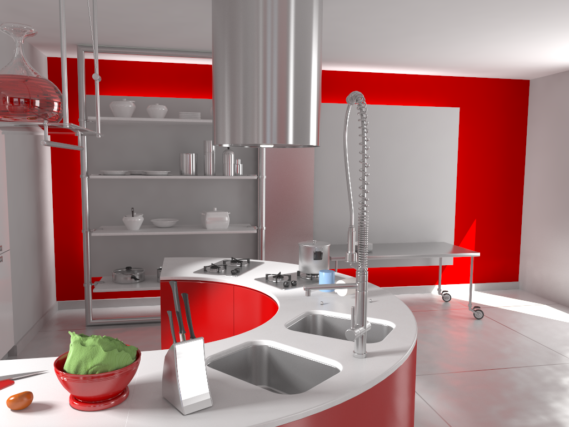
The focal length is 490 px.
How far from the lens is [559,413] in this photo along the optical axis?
10.1 feet

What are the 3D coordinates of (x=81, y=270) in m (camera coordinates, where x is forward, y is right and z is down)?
(5.22, -2.15, 0.60)

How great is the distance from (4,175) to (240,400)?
3.22 meters

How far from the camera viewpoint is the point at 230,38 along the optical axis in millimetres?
2646

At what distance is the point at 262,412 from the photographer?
4.32ft

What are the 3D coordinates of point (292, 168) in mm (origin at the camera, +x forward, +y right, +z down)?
(5176, 85, -476)

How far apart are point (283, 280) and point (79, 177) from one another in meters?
3.26

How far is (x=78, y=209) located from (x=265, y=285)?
3222 mm

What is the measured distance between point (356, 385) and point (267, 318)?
1152 millimetres

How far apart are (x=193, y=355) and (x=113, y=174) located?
339cm

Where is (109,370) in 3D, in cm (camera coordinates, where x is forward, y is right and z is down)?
(130, -46, 41)

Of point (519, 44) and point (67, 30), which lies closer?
point (67, 30)

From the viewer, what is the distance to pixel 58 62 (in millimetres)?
4976

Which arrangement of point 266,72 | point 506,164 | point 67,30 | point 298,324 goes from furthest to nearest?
point 506,164 → point 67,30 → point 266,72 → point 298,324

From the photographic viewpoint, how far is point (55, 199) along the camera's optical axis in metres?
5.10

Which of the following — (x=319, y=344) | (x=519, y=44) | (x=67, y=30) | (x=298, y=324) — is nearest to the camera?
(x=319, y=344)

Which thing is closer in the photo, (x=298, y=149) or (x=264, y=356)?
(x=264, y=356)

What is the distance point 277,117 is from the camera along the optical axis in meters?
2.63

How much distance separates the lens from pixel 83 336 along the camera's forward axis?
4.43 ft

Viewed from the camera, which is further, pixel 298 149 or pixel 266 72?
pixel 298 149

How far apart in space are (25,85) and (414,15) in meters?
2.95

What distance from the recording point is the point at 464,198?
19.7 feet

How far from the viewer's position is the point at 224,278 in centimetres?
285
